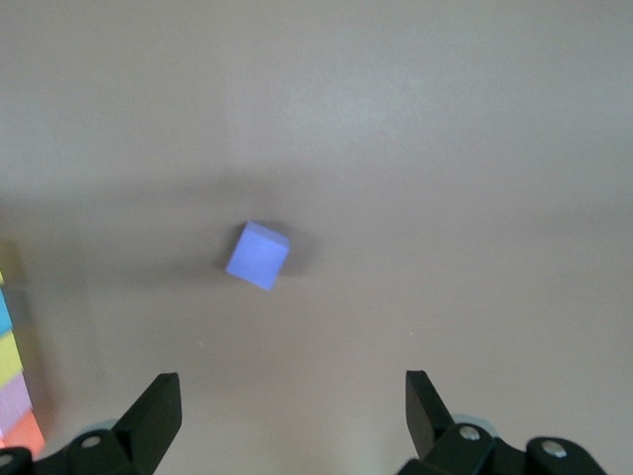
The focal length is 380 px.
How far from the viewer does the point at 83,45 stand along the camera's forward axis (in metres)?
0.45

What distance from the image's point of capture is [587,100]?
1.689ft

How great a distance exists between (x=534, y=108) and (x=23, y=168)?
672mm

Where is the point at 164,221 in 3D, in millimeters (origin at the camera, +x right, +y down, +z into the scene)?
(-206, -24, 510)

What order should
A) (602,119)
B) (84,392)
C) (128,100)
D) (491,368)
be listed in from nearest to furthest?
(128,100), (602,119), (84,392), (491,368)

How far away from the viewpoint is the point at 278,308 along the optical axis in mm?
553

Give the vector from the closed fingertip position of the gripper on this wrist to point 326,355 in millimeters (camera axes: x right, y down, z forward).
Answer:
(23, 116, 414)

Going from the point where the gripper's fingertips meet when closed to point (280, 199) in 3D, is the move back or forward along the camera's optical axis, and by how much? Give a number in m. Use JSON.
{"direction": "forward", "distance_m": 0.352}

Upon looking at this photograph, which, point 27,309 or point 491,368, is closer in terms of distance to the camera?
point 27,309

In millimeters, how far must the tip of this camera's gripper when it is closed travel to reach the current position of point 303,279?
382

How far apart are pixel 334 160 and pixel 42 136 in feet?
1.21

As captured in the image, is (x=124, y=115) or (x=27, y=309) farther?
(x=27, y=309)

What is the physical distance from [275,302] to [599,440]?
61.9 centimetres

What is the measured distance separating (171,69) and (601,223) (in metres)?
0.63

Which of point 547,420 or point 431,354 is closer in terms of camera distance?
point 431,354

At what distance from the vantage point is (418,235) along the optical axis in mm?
543

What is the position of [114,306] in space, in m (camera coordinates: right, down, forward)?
(-0.286, 0.094, 0.532)

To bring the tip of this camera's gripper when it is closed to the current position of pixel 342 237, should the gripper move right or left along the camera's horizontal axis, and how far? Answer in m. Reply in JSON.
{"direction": "right", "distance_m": 0.044}

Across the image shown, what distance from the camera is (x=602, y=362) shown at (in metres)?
0.62

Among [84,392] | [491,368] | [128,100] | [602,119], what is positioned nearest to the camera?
[128,100]

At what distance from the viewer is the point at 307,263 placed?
540mm

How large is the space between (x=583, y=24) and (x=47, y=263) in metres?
0.77

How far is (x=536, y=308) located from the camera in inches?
23.10

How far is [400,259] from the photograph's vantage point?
550 mm

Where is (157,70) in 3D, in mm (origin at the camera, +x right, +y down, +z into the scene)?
(-198, -206, 466)

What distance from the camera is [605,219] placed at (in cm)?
55.9

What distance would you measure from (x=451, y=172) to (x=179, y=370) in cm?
48.4
